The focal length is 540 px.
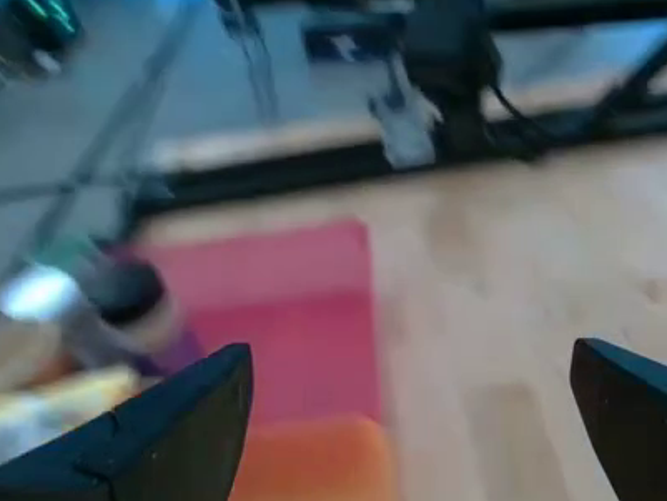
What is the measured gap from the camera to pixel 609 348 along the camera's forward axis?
3.71 inches

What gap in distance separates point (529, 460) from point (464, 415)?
5.0 cm

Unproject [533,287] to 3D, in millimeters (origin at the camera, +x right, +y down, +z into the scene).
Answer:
(163, 30, 432)

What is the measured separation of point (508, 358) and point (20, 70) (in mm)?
4602

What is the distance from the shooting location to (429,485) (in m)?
0.323

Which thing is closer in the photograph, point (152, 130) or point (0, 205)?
point (0, 205)

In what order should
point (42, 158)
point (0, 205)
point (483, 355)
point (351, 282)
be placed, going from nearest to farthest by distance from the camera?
point (483, 355), point (351, 282), point (0, 205), point (42, 158)

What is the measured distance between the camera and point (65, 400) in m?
0.289

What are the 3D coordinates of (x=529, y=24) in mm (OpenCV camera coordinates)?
(291, -335, 789)

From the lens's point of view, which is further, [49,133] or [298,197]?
[49,133]

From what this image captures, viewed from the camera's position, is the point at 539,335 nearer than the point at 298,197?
Yes

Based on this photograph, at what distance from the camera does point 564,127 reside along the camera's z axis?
0.567m

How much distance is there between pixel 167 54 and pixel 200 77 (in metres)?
0.665

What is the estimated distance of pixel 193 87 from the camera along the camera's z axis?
3.381m

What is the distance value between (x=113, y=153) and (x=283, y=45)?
1037 mm

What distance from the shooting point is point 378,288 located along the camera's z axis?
466mm

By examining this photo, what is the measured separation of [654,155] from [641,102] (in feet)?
0.279

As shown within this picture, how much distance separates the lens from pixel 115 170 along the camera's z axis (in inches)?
105.61

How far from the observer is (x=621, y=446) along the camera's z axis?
8.6 centimetres

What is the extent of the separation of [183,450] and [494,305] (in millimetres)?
381

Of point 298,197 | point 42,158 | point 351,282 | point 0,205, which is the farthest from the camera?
point 42,158

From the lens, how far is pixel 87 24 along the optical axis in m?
4.885

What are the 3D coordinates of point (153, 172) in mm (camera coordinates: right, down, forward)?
(-217, -95, 666)
